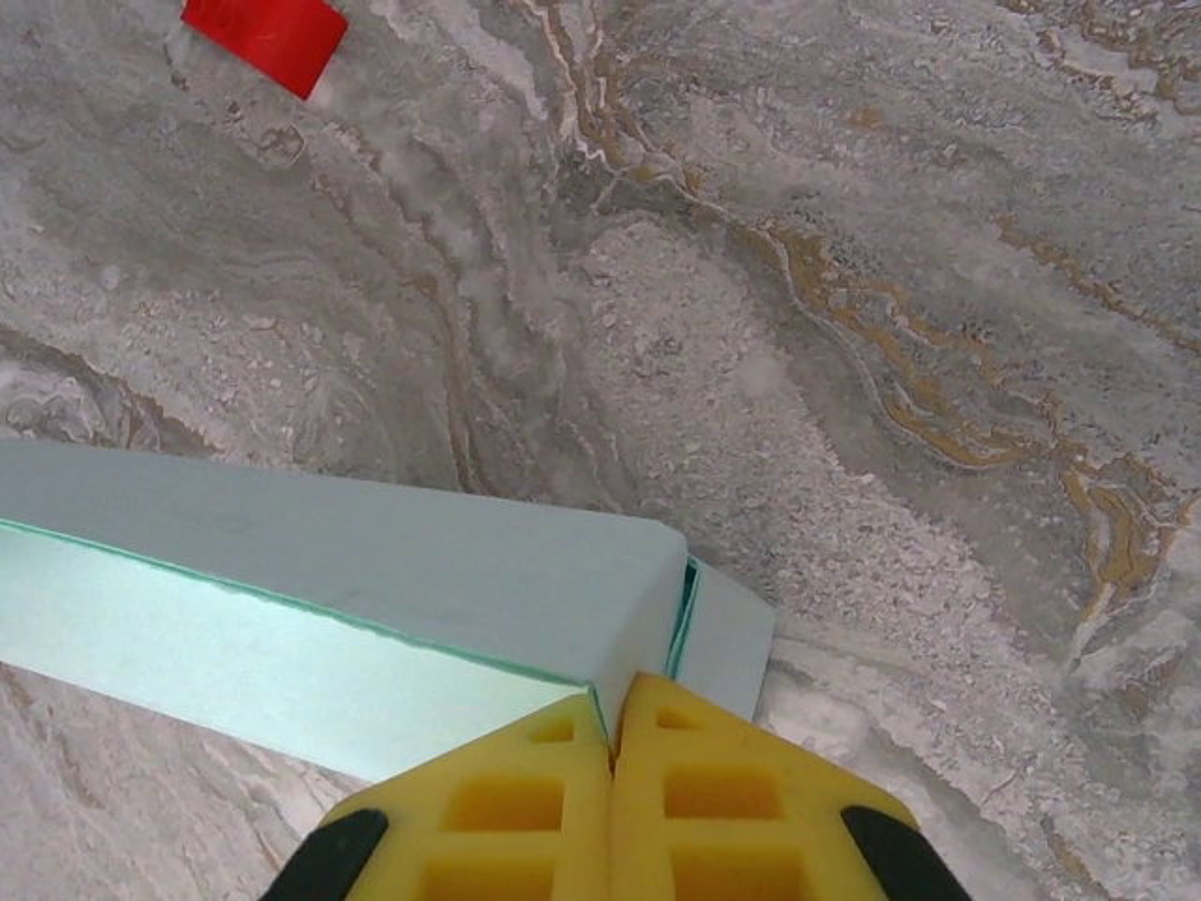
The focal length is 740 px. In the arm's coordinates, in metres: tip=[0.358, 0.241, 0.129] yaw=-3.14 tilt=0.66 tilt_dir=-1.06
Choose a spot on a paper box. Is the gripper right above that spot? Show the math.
Paper box: at (378, 545)
Where the gripper would land: (747, 636)
Offset right in the image ~ -0.034 m
Offset up in the image ~ 0.024 m
Image right, in the arm's axes = (cos(yaw), sin(yaw)) = (cos(-3.14), sin(-3.14)) = (-1.000, -0.002)
Image up, in the arm's axes = (-sin(yaw), cos(yaw)) = (0.002, -1.000)
Move = offset right * image right + offset up * image up = -0.034 * (-1.000, -0.002) + 0.024 * (0.002, -1.000) = (0.034, -0.024) m
New position = tip + move = (0.358, 0.241) + (0.034, -0.024) = (0.392, 0.217) m
Length of the move = sqrt(0.034**2 + (-0.024)**2) = 0.042 m
Lined up (within 0.02 m)? 0.042 >= 0.02, so no
